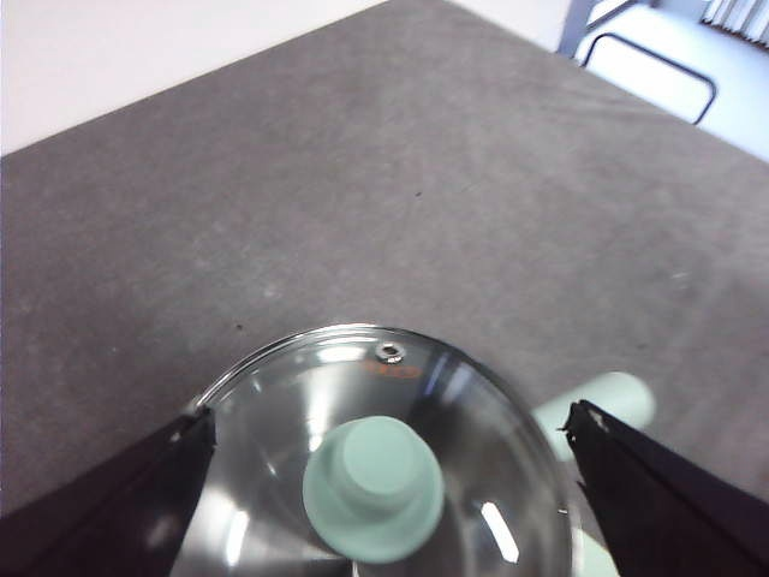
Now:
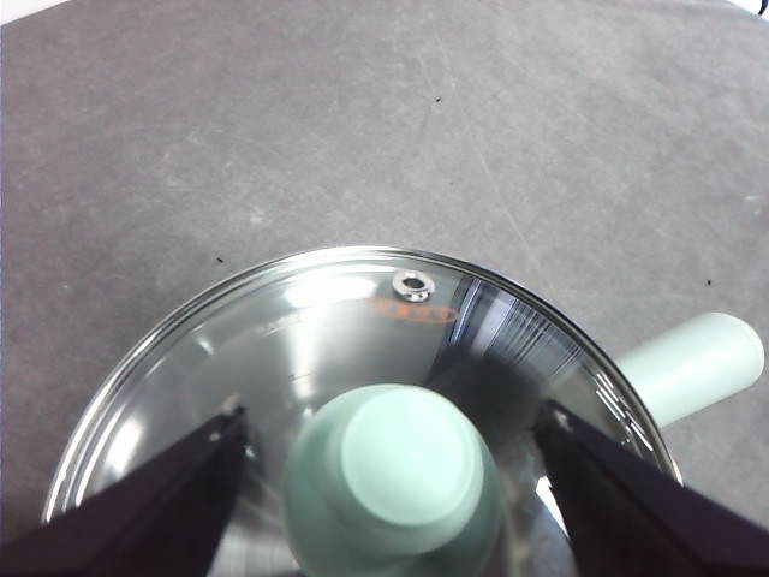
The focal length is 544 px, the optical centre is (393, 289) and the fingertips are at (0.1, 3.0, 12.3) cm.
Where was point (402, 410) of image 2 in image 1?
[379, 428]
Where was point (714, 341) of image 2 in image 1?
[612, 394]
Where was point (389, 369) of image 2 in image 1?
[373, 410]
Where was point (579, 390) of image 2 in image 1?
[504, 425]
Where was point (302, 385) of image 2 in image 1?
[313, 424]
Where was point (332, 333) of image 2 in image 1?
[333, 386]
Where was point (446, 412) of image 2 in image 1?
[404, 429]
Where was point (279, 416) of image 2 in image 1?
[298, 444]
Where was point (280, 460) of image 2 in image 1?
[300, 471]
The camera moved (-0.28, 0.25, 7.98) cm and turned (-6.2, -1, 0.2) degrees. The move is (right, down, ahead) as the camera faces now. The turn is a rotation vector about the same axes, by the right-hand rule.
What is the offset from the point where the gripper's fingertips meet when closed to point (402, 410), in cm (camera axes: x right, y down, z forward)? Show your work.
Match in image 1: (379, 428)
Lens distortion: small
Corrected for the turn = (379, 428) rotated by (6.2, 1, -0.2) degrees = (389, 367)
Shift in y = 367 - 410 = -43 px
Pixels from centre = 367 - 289 = 78 px
Depth = (focal length * move down - pixels from centre * move ahead) / shift = (544 * 0.25 - 78 * 7.98) / (-43) = (136 - 622.44) / (-43) = -486.44 / (-43) = 11.3 cm
Right of the camera = (x - centre x) * depth / focal length = (402 - 393) * 11.3 / 544 = 0.2 cm
Down from the camera = (y - centre y) * depth / focal length = (410 - 289) * 11.3 / 544 = 2.5 cm
From the fingertips = (right, down, depth) - fingertips = (0.2, 2.5, 11.3) - (0.1, 3.0, 12.3) = (0.1, -0.5, -1.0) cm
Between the fingers? yes
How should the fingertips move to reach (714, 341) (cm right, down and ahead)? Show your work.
Match in image 1: (612, 394)
Lens distortion: small
Corrected for the turn = (612, 394) rotated by (6.2, 1, -0.2) degrees = (620, 334)
Shift in x = 620 - 714 = -94 px
Pixels from centre = 620 - 393 = 227 px
Depth = (focal length * move right - pixels from centre * move ahead) / shift = (544 * (-0.28) - 227 * 7.98) / (-94) = (-152.32 - 1811.46) / (-94) = -1963.78 / (-94) = 20.9 cm
Right of the camera = (x - centre x) * depth / focal length = (714 - 393) * 20.9 / 544 = 12.3 cm
Down from the camera = (y - centre y) * depth / focal length = (341 - 289) * 20.9 / 544 = 2.0 cm
From the fingertips = (right, down, depth) - fingertips = (12.3, 2.0, 20.9) - (0.1, 3.0, 12.3) = (12.2, -1.0, 8.6) cm
Between the fingers? no
